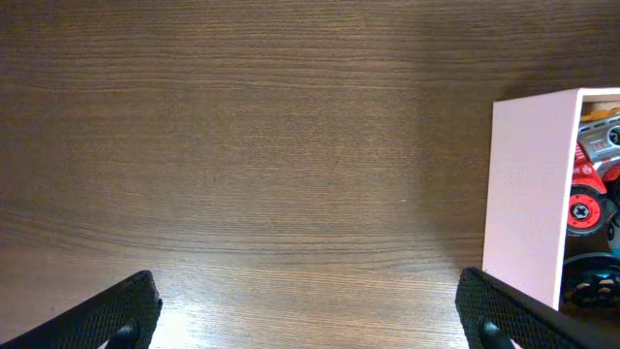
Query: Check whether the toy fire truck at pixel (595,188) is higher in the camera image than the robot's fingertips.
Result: Yes
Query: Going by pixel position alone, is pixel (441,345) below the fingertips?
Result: Yes
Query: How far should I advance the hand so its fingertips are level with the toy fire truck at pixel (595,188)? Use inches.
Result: About 4.5 in
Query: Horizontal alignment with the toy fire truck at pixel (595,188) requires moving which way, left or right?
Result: Right
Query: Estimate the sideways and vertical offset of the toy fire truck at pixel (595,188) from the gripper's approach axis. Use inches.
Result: Right 7.6 in; down 1.1 in
